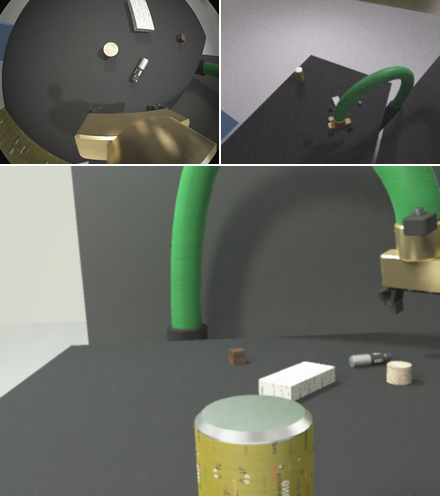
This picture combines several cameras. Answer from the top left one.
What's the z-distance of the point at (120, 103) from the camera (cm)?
23.0 cm

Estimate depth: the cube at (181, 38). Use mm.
161 mm

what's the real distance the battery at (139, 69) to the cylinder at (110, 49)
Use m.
0.088 m

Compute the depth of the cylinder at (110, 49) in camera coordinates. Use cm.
16.6 cm

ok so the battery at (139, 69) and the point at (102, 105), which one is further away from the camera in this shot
the point at (102, 105)

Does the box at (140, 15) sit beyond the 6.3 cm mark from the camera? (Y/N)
Y

